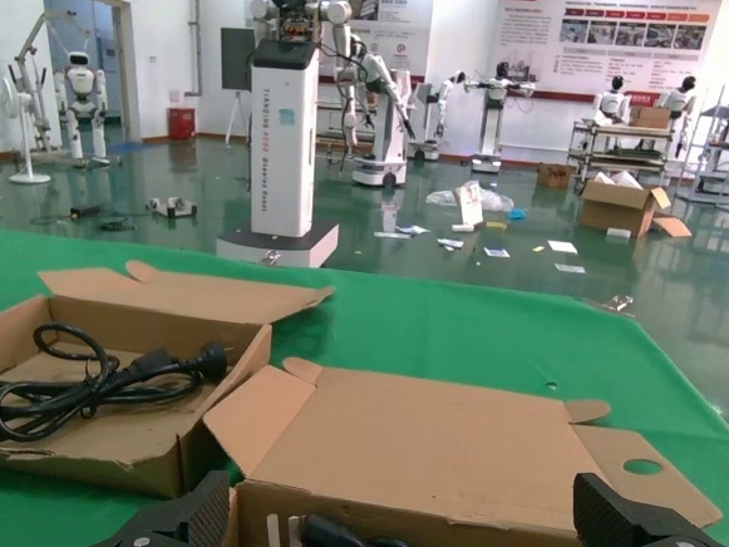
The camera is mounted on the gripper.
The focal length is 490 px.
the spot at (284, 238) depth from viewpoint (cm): 261.9
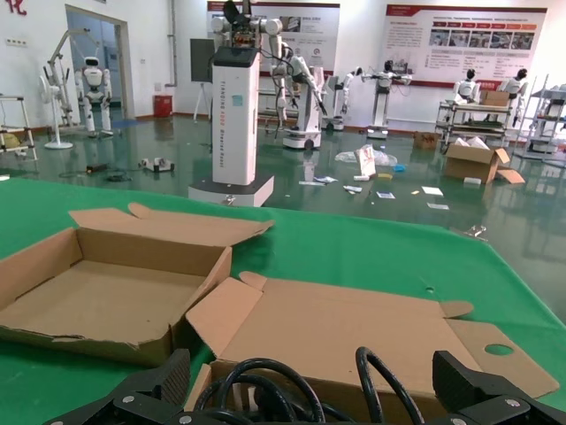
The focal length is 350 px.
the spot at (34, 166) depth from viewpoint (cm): 375.4
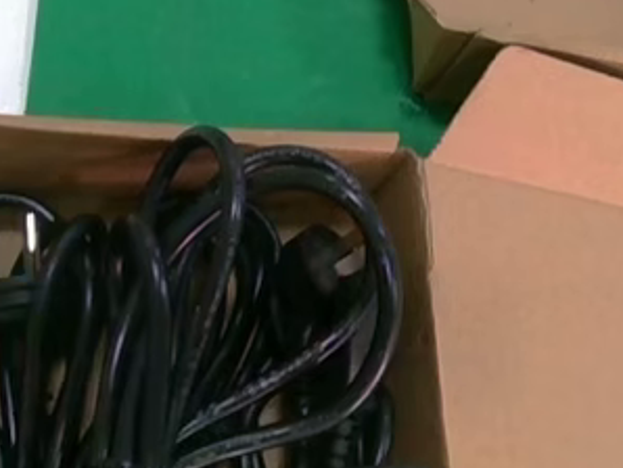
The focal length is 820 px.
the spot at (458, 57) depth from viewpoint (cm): 32.2
